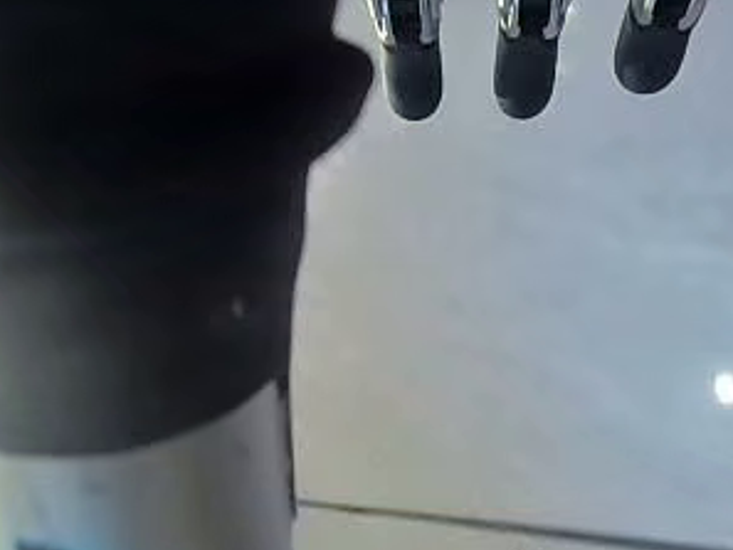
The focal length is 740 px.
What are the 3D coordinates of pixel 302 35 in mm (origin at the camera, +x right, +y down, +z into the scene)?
(-5, -18, 55)

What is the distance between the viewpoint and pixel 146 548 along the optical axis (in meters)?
0.07

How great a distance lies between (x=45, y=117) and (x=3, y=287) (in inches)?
0.55

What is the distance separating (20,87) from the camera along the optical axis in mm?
49

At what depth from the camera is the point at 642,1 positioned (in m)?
0.14

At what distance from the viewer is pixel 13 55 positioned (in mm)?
48

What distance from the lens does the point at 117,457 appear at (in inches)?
2.60

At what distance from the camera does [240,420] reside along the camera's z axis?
0.214ft

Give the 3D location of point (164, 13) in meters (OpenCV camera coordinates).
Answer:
(-0.013, -0.017, 0.050)

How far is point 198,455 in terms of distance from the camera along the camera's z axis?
0.07m

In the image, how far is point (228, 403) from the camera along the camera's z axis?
0.06m

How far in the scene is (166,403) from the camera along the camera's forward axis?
6.3cm

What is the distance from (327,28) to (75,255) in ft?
0.08

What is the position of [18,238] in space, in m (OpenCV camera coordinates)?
(-0.024, -0.003, 0.055)
